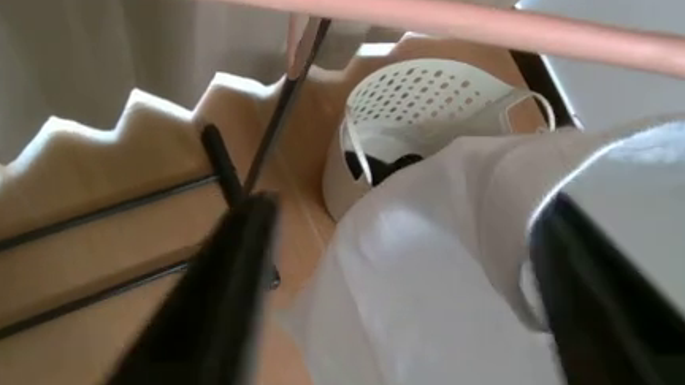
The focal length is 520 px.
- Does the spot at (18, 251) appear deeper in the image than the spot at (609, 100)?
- No
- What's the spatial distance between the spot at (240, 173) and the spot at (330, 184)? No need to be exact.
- 0.23 m
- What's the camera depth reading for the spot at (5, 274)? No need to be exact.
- 1.03 m
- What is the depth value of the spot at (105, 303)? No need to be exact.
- 1.06 m
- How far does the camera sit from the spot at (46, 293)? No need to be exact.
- 1.04 m
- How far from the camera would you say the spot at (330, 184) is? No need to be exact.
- 1.12 m
